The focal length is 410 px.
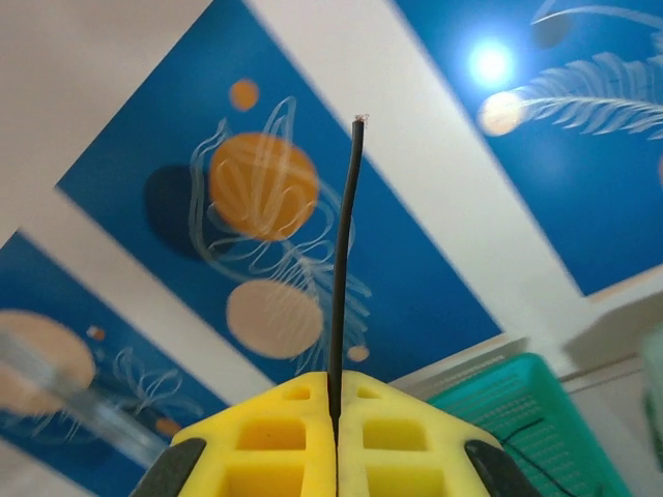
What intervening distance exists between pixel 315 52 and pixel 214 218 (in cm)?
27.9

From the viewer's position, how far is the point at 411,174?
0.54 meters

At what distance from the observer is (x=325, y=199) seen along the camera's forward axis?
1.873 ft

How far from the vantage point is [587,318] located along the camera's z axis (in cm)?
60.8

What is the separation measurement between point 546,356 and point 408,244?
308 mm

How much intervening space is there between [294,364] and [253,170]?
0.37 m

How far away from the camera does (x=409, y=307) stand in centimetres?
64.5

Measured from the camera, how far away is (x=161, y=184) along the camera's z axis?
59.6 cm

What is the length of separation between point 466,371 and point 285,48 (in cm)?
57.6

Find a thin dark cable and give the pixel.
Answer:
[344,259]

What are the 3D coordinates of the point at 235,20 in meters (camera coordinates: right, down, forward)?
(-0.109, -0.266, 0.471)

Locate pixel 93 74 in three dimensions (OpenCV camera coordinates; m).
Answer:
(-0.308, -0.228, 0.527)

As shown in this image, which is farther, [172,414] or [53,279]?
[172,414]

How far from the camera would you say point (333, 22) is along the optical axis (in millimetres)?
458

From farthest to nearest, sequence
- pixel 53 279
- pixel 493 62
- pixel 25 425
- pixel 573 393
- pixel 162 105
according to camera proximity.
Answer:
pixel 25 425 > pixel 53 279 > pixel 573 393 > pixel 162 105 > pixel 493 62

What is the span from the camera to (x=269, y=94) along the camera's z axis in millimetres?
509

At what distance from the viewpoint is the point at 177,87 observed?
20.50 inches

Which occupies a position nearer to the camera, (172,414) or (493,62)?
(493,62)
